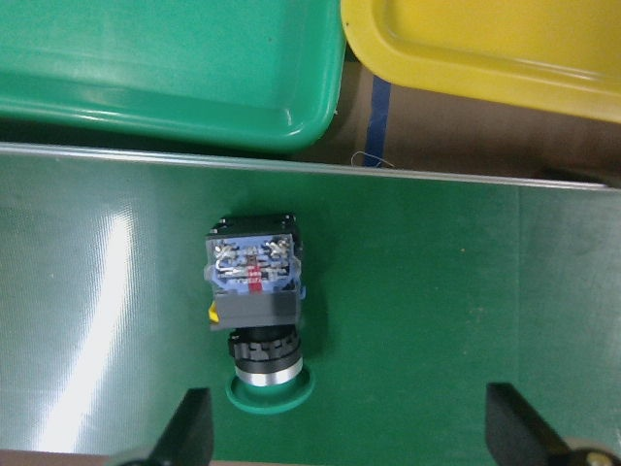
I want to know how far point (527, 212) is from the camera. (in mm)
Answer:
193
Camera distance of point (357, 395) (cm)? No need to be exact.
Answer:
22
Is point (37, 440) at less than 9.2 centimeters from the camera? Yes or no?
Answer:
No
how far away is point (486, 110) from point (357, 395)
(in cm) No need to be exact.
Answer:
17
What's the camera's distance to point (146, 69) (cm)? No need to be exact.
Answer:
24
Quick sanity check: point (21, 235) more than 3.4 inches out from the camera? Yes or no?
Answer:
Yes
